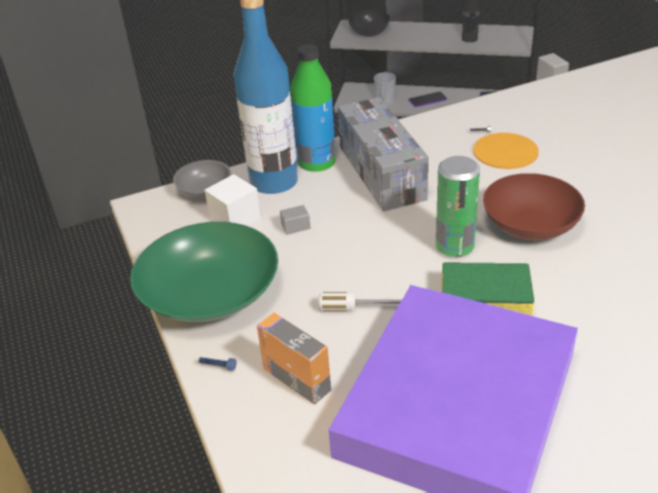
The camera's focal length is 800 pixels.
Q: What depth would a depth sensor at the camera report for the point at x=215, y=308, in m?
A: 1.025 metres
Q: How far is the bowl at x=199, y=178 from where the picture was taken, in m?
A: 1.255 metres
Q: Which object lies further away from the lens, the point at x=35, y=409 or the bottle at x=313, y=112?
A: the point at x=35, y=409
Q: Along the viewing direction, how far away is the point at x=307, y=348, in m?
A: 0.866 metres
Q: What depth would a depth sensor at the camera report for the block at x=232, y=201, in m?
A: 1.121 metres
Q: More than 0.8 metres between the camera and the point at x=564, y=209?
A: yes
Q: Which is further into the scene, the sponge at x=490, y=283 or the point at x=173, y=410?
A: the point at x=173, y=410
